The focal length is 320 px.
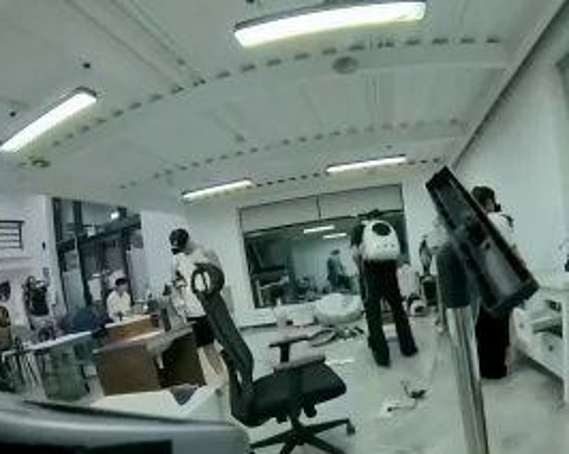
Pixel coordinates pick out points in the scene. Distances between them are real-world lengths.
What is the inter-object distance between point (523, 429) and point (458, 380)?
1.528 m

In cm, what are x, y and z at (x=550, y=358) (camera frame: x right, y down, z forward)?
(160.5, 76.6, 140.4)

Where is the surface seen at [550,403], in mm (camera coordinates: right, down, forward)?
(1506, 1002, 1243)

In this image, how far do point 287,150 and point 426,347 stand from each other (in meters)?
3.349

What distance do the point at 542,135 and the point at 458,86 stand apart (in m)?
1.350

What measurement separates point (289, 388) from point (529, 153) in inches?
116.04

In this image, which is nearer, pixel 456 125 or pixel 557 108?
pixel 557 108

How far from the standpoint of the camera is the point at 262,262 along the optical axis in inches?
203.15

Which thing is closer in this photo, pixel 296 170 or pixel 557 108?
pixel 557 108

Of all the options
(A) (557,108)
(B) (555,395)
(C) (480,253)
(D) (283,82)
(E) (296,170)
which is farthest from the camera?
(E) (296,170)

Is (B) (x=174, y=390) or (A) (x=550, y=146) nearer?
(B) (x=174, y=390)

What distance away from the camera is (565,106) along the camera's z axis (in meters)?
2.021

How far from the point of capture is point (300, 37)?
105.33 inches

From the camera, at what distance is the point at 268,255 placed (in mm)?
5120

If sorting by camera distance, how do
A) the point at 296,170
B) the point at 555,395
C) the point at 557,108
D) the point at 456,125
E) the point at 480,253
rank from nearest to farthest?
1. the point at 480,253
2. the point at 555,395
3. the point at 557,108
4. the point at 456,125
5. the point at 296,170

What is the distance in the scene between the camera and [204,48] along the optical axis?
2722mm

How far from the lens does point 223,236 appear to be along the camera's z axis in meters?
5.405

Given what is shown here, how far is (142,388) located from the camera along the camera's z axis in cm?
214.9

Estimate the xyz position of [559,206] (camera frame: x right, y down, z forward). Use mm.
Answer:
(2132, -298, 2005)

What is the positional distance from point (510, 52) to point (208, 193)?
14.796 feet

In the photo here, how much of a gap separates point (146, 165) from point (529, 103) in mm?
4806

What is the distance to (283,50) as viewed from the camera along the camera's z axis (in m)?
2.841

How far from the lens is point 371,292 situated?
2.951 m
